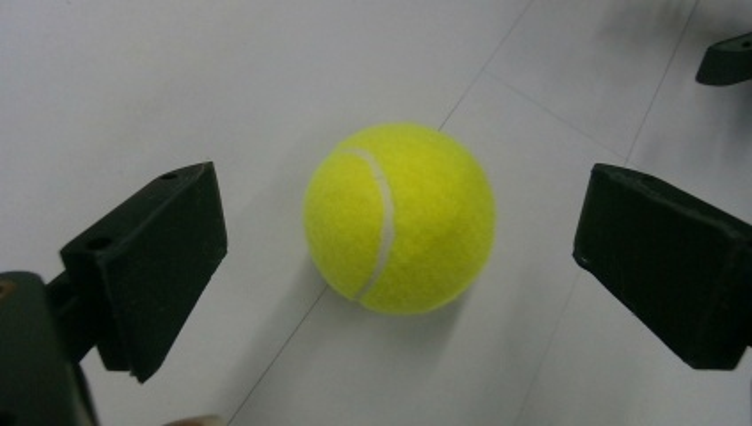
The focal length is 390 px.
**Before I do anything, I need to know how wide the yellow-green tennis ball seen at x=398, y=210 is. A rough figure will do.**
6 centimetres

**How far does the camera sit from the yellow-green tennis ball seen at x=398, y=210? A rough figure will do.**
11 centimetres

